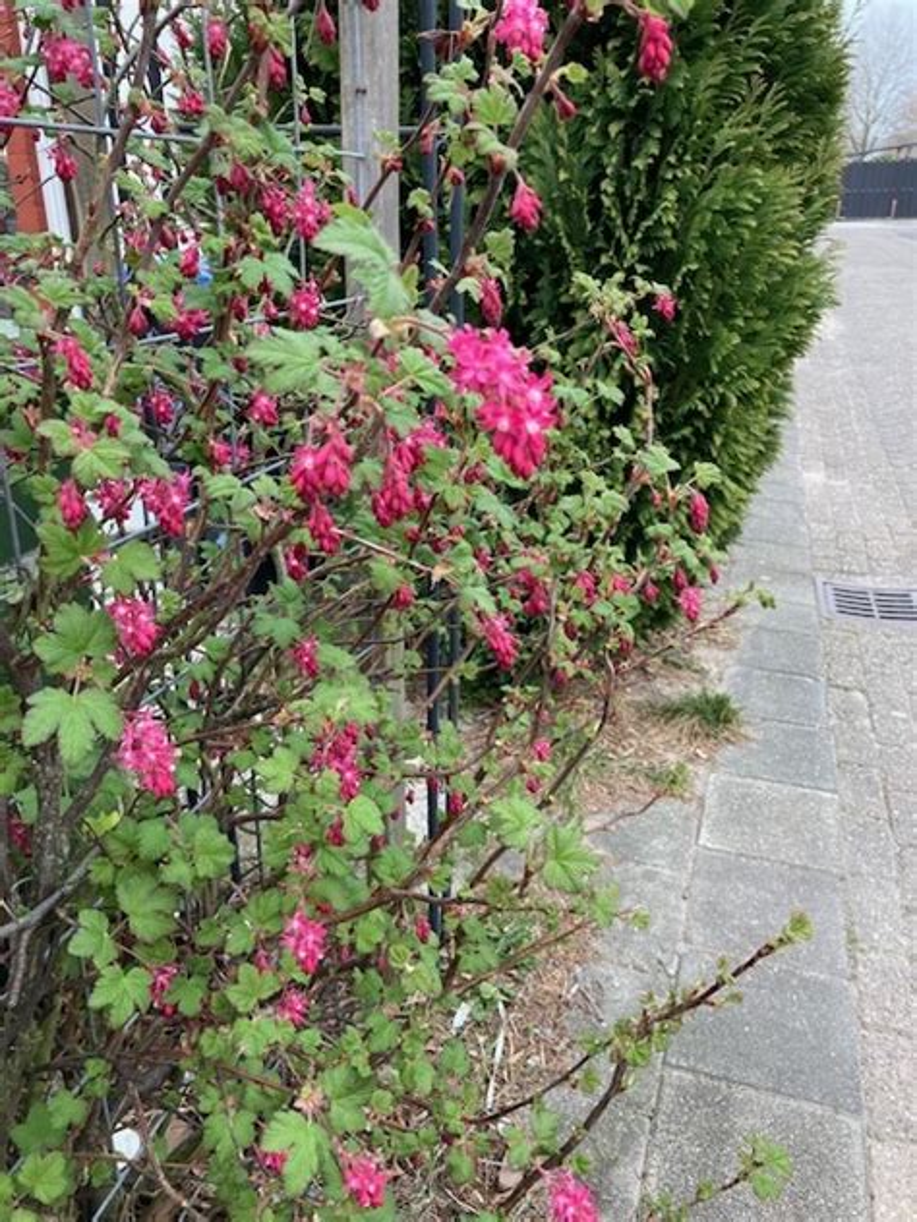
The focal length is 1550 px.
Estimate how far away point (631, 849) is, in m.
3.005
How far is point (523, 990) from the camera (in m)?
2.521
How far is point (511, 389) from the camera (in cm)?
117.5
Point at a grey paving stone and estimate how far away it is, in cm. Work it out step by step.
Pixel: (718, 1141)
Edge pixels: (656, 1124), (861, 1182)
Span in the image = sqrt((861 - 656)^2 + (1182 - 1124)^2) = 213 px
Real span: about 30.0 cm
Distance from the camera = focal length * real span / span in the image = 1550 * 30.0 / 213 = 218.3 cm
